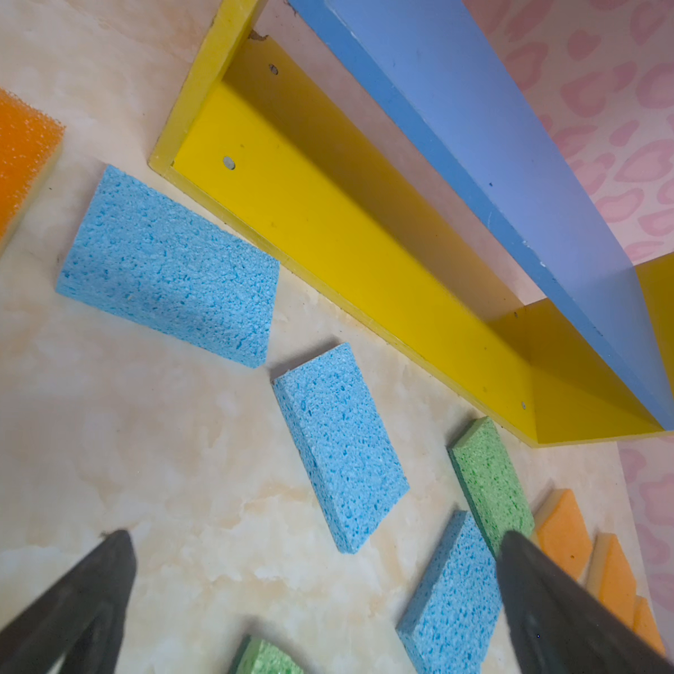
[request] Which answer, left or right, is the true side of the gripper where the light blue sponge located at (451, 614) sits in the camera view?
[reply] Right.
[request] If the gripper ignored the item closer to the image's top edge, which of the green sponge located at (481, 461) or the light blue sponge located at (451, 614) would it pick?
[reply] The light blue sponge.
[request] Which direction, left or right, do you sweep the green sponge located at (481, 461) to get it closer to the gripper, as the camera sees it?
[reply] Left.
[request] Someone sees this photo directly on a screen. Which half, left or right, should they look at to find the green sponge located at (481, 461)?
[reply] Right.
